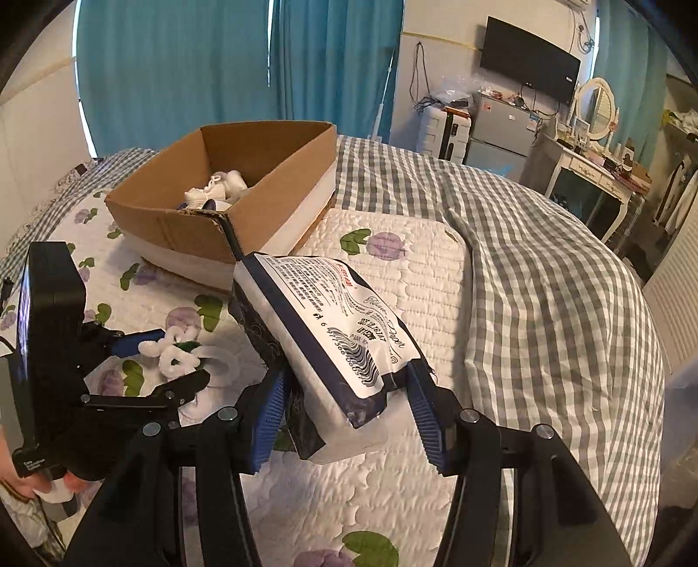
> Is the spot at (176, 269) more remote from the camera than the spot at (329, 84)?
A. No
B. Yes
A
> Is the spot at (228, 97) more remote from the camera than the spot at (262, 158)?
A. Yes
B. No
A
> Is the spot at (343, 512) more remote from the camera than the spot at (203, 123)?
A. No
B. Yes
A
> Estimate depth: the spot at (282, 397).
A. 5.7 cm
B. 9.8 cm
B
